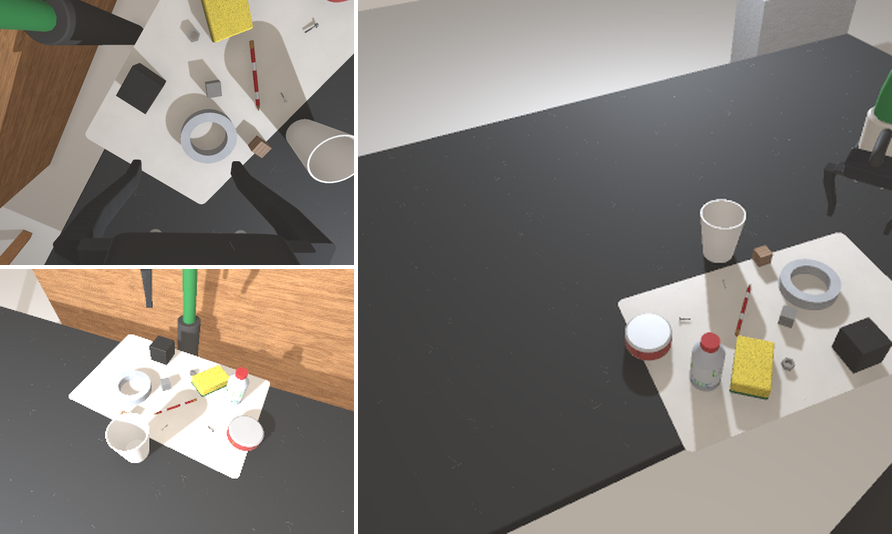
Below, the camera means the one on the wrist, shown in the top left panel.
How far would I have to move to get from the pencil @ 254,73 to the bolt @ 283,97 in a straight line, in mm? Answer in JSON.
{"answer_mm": 77}
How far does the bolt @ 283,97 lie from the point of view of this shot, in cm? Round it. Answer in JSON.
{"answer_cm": 39}
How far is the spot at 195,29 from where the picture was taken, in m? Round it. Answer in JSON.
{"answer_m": 0.35}
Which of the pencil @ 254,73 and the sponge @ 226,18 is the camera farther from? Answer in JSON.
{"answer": "pencil"}
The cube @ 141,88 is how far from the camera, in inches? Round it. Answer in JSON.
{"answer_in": 13}
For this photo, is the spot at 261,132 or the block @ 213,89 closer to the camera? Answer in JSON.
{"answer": "block @ 213,89"}
